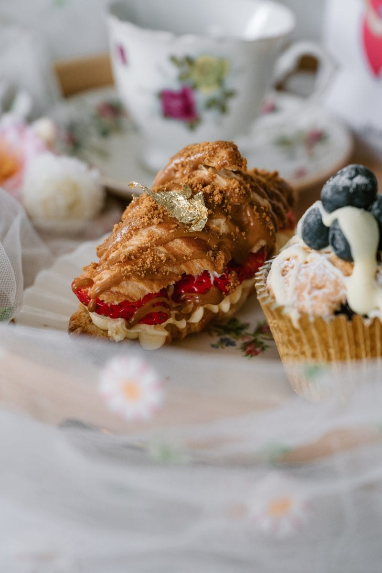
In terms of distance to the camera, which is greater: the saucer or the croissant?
the saucer

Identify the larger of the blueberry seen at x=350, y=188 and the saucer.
the saucer

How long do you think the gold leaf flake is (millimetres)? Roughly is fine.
approx. 29 millimetres

